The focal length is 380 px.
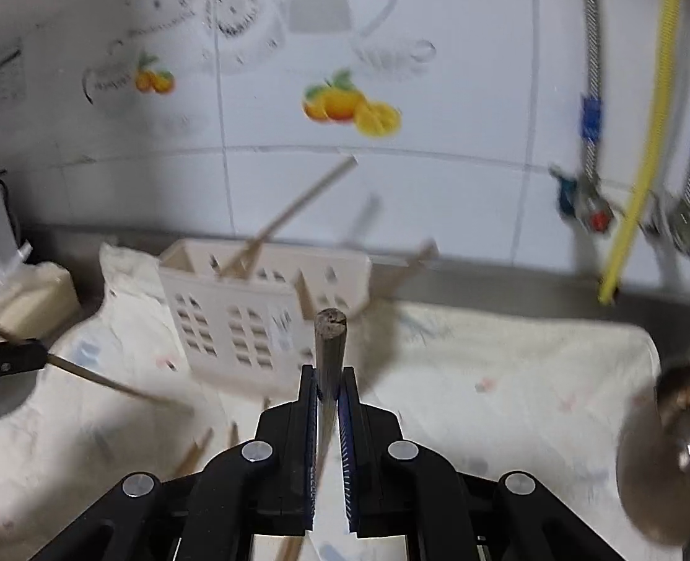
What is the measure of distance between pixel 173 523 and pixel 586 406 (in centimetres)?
43.0

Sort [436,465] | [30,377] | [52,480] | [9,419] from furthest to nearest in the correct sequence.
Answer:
[30,377], [9,419], [52,480], [436,465]

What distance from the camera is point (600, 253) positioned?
14.13 inches

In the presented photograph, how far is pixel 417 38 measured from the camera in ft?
1.002

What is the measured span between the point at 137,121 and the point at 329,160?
265mm

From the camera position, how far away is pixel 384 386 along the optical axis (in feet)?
1.289

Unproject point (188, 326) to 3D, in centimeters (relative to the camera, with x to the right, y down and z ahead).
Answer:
(-15.3, 4.5, 35.1)

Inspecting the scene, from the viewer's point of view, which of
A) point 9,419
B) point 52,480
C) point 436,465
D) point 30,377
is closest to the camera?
point 436,465

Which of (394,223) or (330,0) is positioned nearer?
(330,0)

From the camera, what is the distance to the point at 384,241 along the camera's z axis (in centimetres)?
41.9

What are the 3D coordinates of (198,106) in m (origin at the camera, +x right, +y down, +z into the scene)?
(-0.167, -0.203, 0.386)

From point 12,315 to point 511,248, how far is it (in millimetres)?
673

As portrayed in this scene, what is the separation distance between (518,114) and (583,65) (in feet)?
0.303

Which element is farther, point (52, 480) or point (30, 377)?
point (30, 377)

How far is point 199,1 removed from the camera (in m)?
0.319

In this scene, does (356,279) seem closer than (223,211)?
Yes

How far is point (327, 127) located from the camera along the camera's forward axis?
0.371 m

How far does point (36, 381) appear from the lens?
14.55 inches

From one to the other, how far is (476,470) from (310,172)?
342mm

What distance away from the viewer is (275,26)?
32.4 cm

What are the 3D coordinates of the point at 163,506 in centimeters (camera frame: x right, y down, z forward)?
(-3.5, 4.4, 5.9)

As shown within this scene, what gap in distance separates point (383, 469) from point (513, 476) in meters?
0.028

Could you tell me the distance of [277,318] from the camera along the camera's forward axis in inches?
12.29
